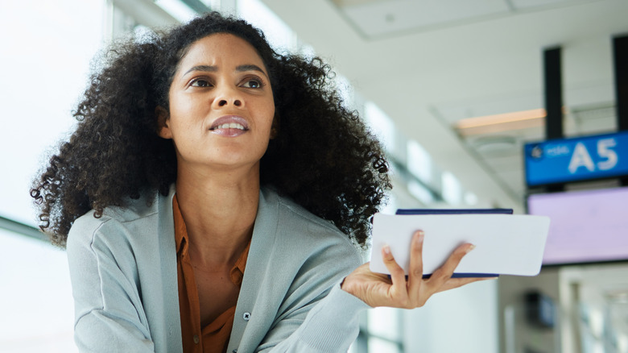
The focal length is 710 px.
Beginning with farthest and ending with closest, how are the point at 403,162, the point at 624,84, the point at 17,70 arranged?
1. the point at 403,162
2. the point at 624,84
3. the point at 17,70

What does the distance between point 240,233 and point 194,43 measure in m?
0.55

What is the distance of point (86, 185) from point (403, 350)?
31.4ft

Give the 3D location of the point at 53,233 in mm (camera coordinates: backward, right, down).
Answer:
(-2070, -760, 166)

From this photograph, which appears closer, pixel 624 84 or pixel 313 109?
pixel 313 109

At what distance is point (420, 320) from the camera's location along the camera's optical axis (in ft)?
35.8

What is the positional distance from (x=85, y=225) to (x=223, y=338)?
46 cm

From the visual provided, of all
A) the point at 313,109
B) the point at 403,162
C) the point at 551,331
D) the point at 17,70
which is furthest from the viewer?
the point at 403,162

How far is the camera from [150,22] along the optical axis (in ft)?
14.2

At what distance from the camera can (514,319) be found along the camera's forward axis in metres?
7.98

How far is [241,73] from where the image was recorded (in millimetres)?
1917

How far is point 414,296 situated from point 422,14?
4236 millimetres

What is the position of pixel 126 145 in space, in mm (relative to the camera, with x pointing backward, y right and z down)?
(-2020, -533, -88)

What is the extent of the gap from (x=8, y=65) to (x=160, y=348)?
204 cm

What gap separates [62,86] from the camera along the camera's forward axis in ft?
11.8

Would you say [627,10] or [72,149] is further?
[627,10]

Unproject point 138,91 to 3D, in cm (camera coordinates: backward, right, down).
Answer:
(-209, -52, -25)

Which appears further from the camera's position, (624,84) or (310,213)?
(624,84)

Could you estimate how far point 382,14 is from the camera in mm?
5438

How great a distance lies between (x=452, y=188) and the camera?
40.0ft

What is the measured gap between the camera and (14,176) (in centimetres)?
322

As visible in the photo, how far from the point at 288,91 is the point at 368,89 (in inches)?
189

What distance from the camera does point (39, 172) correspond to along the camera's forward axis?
83.6 inches
